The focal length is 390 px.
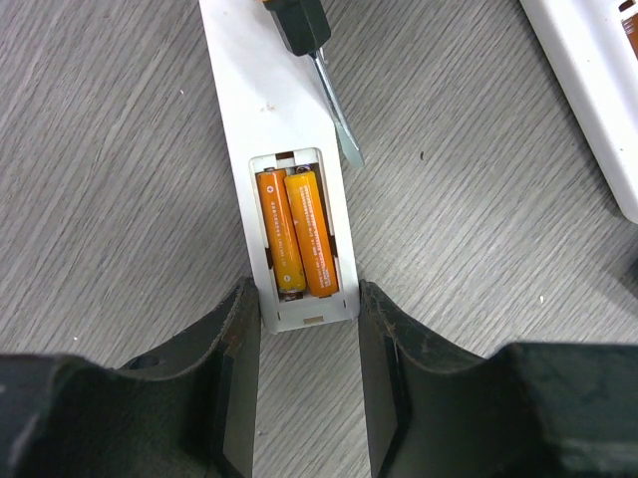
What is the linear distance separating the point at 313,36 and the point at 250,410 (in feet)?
0.346

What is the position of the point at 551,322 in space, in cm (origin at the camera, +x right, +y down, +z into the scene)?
(9.6, 3.4, 16.1)

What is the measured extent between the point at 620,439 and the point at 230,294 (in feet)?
0.355

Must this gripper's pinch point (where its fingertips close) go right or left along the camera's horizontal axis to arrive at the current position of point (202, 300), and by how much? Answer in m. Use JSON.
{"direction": "left", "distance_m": 0.043}

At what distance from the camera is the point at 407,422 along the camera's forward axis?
0.222 ft

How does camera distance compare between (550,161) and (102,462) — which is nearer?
(102,462)

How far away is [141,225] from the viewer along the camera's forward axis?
149mm

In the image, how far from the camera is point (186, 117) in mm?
143

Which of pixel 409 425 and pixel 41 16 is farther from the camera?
pixel 41 16

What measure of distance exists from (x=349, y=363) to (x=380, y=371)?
75 millimetres

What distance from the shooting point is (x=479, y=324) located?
16.0cm

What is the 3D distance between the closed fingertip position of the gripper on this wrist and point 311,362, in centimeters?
3.4

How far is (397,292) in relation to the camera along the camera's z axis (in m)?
0.157

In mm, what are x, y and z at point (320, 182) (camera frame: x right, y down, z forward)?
(0, -20, 131)

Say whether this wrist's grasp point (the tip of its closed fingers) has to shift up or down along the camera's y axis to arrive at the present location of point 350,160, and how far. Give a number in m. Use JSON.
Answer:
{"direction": "up", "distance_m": 0.048}

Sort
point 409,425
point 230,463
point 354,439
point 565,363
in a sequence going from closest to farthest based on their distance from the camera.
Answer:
point 565,363, point 409,425, point 230,463, point 354,439

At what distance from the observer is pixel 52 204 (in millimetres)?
147

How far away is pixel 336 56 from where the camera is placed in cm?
14.1

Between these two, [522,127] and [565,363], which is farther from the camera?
[522,127]

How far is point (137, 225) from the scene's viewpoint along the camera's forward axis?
0.149 metres

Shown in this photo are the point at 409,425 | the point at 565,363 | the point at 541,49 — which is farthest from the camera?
the point at 541,49

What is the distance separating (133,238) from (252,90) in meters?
0.074

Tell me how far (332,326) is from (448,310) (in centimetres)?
4.7

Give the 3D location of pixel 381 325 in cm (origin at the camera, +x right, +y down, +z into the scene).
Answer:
(1.5, 2.1, 9.7)

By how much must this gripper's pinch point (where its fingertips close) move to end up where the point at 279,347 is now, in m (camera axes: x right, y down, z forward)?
(-0.013, 0.025, 0.010)

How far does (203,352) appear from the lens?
0.266 feet

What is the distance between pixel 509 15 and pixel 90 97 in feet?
0.509
